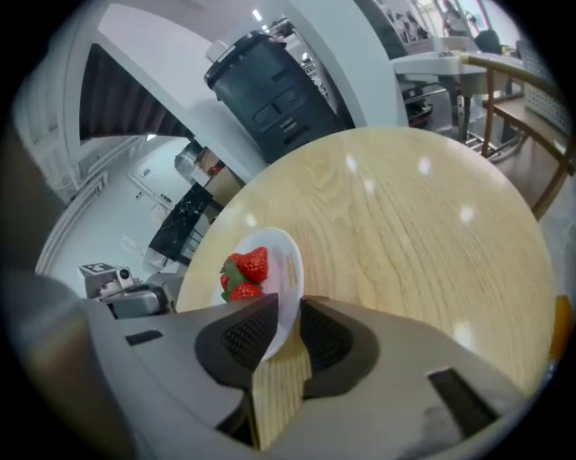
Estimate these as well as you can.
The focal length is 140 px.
How far from the camera would you say the surface at (203, 157) is, in millimeters? -> ~1151 mm
Ranking the surface at (341, 205) and the surface at (238, 179) by distance from the camera, which comes out farther? -> the surface at (238, 179)
From the camera's point of view, is the surface at (332, 296) more than 60 mm away? -> yes
how far between the surface at (203, 157) and the surface at (332, 296)
(Unit: millimeters) -> ~1580 mm
Give an estimate of the distance between the surface at (231, 308) and the surface at (318, 305). (Unit: millimeters) -> ~58 mm
The surface at (238, 179) is how far from the surface at (314, 340), in millimeters? -> ~1023 mm
distance from camera to the surface at (318, 305), in millimeters? -> ~88 mm
